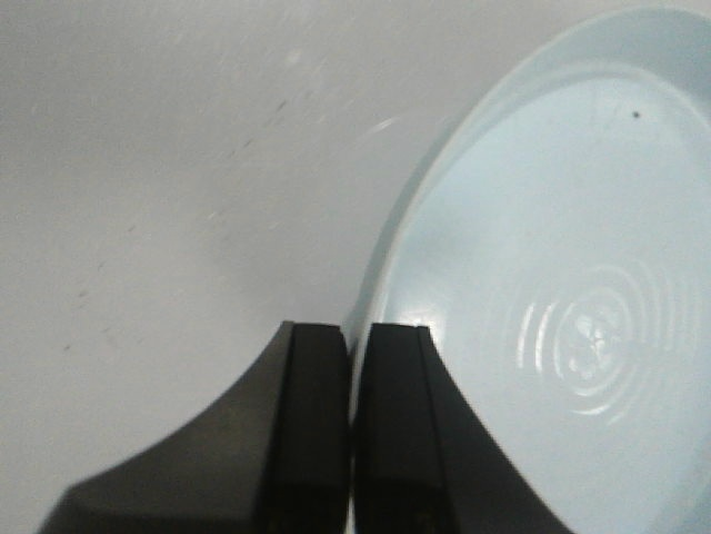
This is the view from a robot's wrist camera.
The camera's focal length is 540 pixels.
Q1. How far is point [533, 461] located from point [336, 240]? Use cm.
A1. 10.2

Q2. What distance is point [533, 461] from the camera at? Use cm.
A2. 16.5

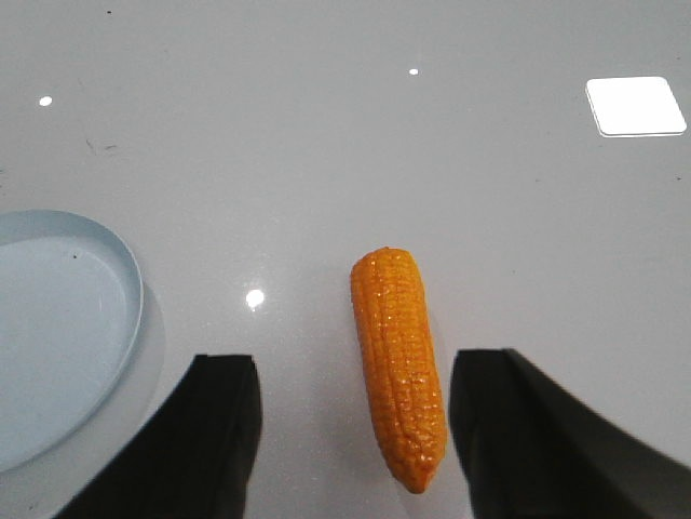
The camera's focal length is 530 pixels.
Q3. How far is point [221, 128] located from point [476, 240]? Use cm.
A3. 23.9

Q4. What distance is point [689, 170] from the camera at? Use cm.
A4. 39.4

